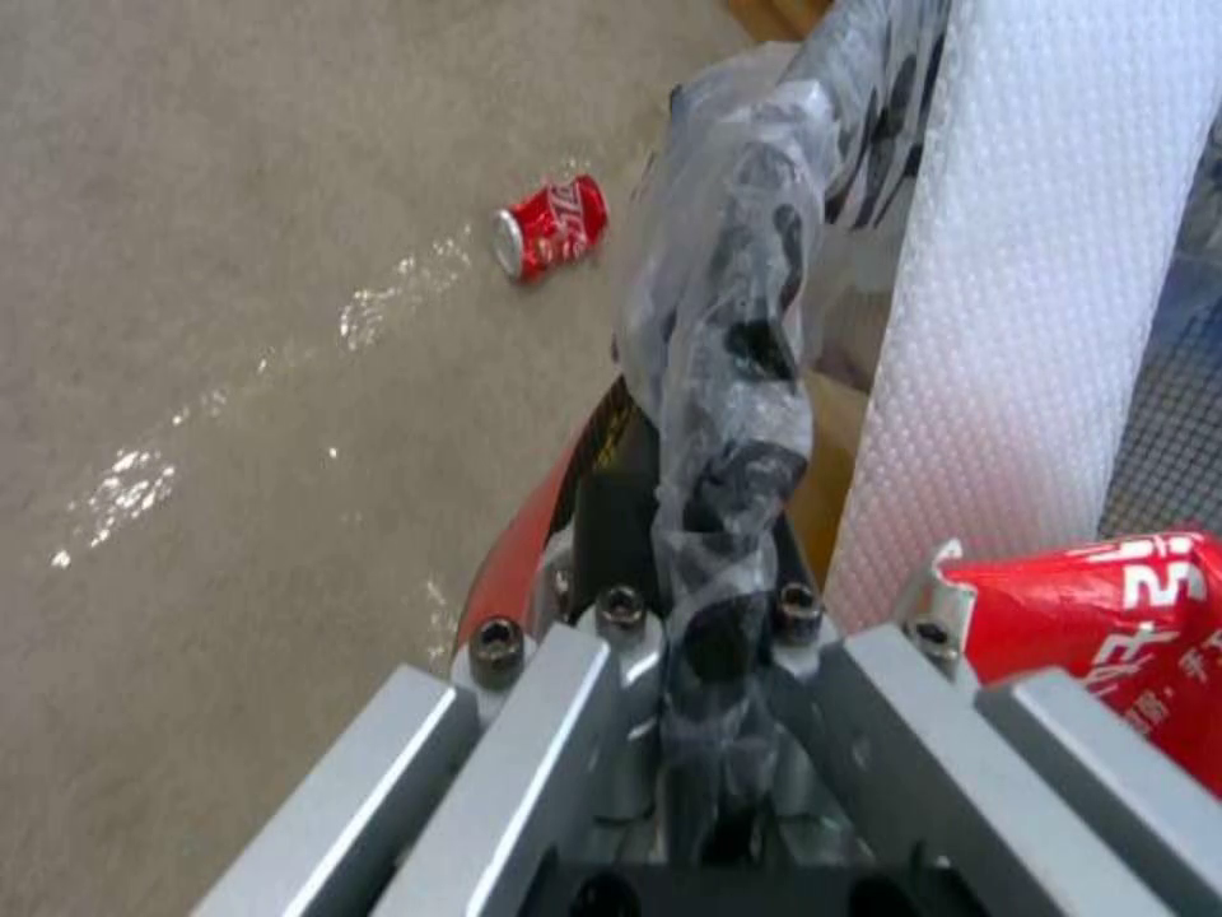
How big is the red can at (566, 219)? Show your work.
Physical size: about 12.6 cm
Edge pixels: (497, 256), (605, 199)
Size in pixels = sqrt((605 - 497)^2 + (256 - 199)^2) = 122 px
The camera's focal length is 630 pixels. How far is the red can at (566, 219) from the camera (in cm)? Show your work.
Distance = focal length * physical size / size in pixels = 630 * 12.6 / 122 = 65.1 cm
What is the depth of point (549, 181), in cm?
71.5
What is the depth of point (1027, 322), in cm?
12.4
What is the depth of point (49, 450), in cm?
42.9
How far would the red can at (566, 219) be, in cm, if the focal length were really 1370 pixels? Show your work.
Distance = focal length * physical size / size in pixels = 1370 * 12.6 / 122 = 141.5 cm
